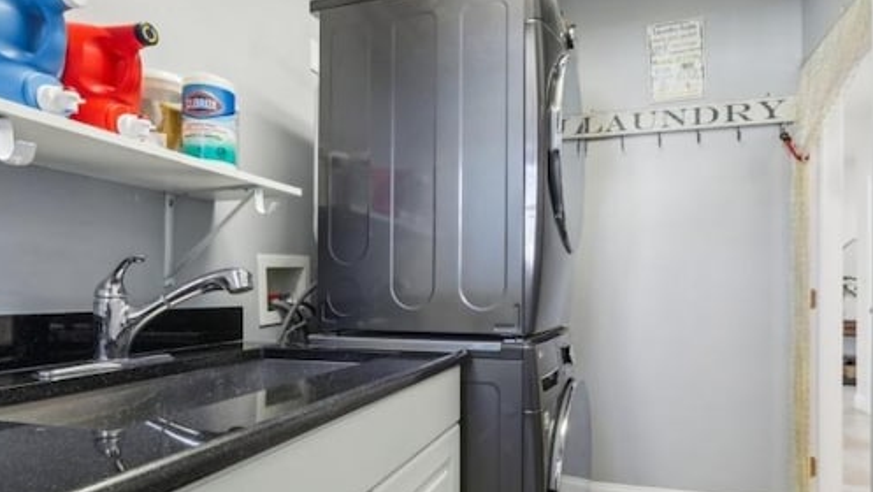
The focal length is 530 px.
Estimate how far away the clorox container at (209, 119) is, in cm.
116.2
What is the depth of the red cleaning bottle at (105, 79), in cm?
96.3
